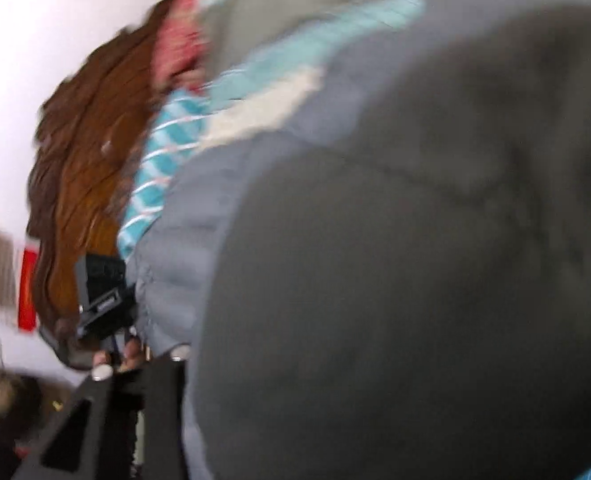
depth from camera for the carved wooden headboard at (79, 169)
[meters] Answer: The camera is 0.785 m from the carved wooden headboard at (79, 169).
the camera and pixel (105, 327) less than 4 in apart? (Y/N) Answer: N
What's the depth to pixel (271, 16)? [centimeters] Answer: The depth is 40.7 cm.
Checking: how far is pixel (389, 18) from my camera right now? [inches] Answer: That's 10.0 in.
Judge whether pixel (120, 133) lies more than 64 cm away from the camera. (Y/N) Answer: Y
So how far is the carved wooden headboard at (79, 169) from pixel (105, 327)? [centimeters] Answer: Looks like 88.1 cm.
